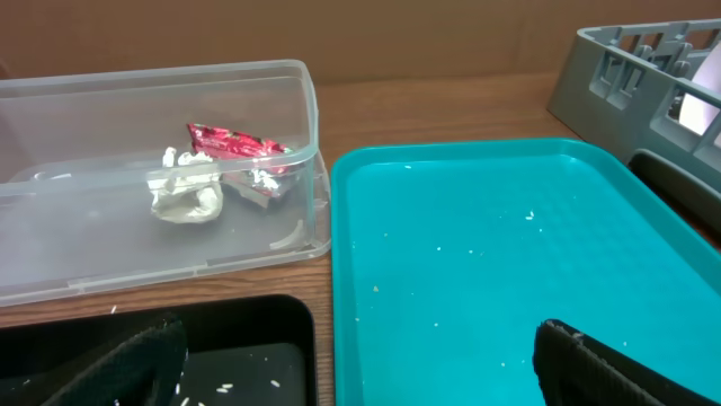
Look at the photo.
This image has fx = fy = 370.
Quick one: depth of pixel <428, 288>?
Options: 0.279 metres | 0.141 metres | 0.552 metres | 1.091 metres
0.279 metres
Give me the range from the camera to pixel <400, 353>.
Options: 0.240 metres | 0.114 metres | 0.165 metres
0.240 metres
Depth to pixel <296, 367>, please.
Options: 0.358 metres | 0.233 metres
0.233 metres
How far is pixel <296, 367> from pixel <126, 281>?
Options: 0.079 metres | 0.111 metres | 0.157 metres
0.157 metres
